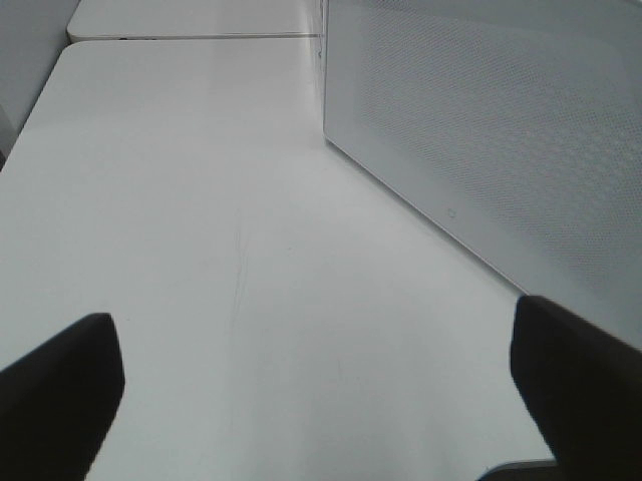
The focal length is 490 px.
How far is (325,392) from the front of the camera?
1.187ft

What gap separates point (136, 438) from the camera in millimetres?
341

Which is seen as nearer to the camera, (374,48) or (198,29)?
(374,48)

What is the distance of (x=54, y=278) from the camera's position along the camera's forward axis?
0.428m

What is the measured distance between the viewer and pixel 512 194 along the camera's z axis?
371mm

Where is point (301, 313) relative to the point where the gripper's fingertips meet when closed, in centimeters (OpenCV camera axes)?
(-1.4, 4.6, 28.4)

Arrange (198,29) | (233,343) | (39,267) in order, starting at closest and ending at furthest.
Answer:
(233,343) < (39,267) < (198,29)

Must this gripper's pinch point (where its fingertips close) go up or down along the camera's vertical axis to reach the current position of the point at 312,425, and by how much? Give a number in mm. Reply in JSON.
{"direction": "down", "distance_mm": 112}

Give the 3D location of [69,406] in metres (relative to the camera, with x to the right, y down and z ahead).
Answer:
(-0.049, 0.037, 0.098)

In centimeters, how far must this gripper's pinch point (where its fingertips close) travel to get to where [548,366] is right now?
5.1

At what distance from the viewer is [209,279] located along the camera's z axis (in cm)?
42.7

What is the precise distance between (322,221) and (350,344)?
127mm

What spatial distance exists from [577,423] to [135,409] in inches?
12.94

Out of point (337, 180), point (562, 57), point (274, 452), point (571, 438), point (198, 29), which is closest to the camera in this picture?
point (571, 438)

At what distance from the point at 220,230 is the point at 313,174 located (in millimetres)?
114

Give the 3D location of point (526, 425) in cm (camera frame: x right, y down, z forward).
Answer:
(14.3, 14.3, 34.6)

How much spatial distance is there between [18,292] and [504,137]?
406 millimetres

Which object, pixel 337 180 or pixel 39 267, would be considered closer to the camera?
pixel 39 267

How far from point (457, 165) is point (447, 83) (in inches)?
2.68

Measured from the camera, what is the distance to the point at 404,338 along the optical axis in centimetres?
39.0

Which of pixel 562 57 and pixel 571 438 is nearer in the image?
pixel 571 438

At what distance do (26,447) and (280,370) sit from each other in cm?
29.9

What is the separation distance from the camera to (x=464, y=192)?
16.14 inches

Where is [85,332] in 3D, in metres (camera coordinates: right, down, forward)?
(-0.049, 0.024, 0.105)

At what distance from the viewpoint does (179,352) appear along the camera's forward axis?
38.3 centimetres

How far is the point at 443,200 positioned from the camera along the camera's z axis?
43.6 cm

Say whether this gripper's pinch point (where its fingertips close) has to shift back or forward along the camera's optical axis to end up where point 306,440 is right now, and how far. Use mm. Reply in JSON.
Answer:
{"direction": "forward", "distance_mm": 219}
